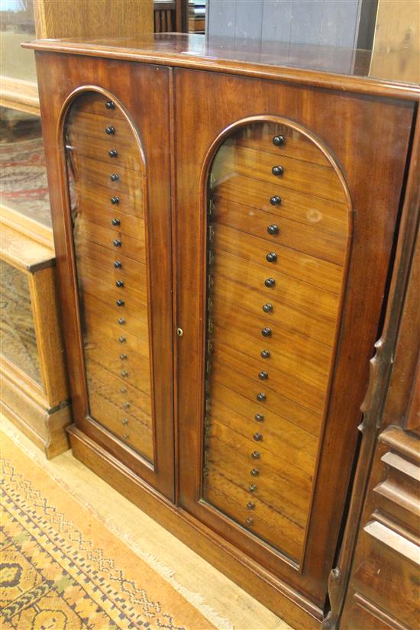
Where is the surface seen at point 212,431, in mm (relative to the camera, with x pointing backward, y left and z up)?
(-1576, -7, -322)

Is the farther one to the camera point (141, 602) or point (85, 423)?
point (85, 423)

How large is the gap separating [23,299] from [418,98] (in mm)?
1543

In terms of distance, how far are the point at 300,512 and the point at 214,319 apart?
53 cm

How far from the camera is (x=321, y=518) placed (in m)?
1.37

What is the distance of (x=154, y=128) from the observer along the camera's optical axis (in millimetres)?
1335

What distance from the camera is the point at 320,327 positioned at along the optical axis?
3.97 ft

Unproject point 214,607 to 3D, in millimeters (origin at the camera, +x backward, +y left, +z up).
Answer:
(-1610, -14, -828)

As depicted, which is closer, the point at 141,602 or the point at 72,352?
the point at 141,602

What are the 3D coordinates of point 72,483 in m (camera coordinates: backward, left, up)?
(-2.03, 0.49, -0.60)

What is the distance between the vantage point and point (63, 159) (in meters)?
1.63

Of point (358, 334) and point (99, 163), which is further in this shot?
point (99, 163)

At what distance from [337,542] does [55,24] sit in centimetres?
159

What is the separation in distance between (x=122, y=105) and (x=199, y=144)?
264 millimetres

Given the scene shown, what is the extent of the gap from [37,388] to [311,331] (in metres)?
1.26

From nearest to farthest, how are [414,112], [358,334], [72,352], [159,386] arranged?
[414,112], [358,334], [159,386], [72,352]

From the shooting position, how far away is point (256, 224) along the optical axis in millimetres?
1245

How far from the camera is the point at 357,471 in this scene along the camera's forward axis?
1.18 metres

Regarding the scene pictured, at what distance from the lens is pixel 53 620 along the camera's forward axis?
1.57 meters

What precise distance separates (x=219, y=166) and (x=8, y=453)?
1468 millimetres

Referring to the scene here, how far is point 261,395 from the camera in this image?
1396mm

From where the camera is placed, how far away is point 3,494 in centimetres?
198

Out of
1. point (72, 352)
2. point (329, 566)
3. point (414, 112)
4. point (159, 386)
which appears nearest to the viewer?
point (414, 112)
